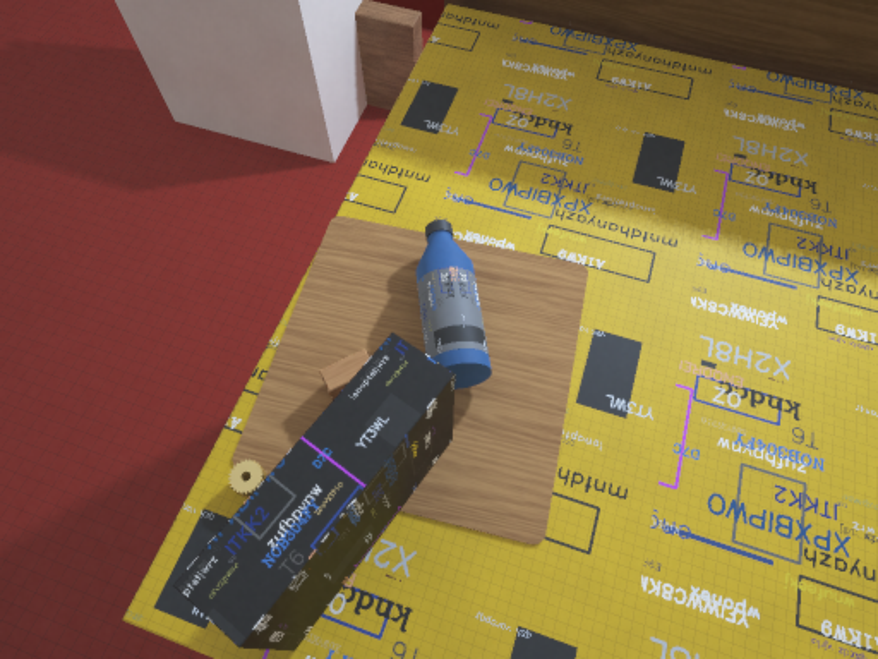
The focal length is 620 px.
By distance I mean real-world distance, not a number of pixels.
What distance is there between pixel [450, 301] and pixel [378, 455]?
21.2 cm

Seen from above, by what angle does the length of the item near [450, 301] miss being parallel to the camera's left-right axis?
83°

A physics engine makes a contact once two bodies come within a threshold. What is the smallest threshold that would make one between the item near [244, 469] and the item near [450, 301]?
17.3 cm

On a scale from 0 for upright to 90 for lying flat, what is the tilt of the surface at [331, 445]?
90°

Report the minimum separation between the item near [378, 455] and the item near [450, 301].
2.7 cm

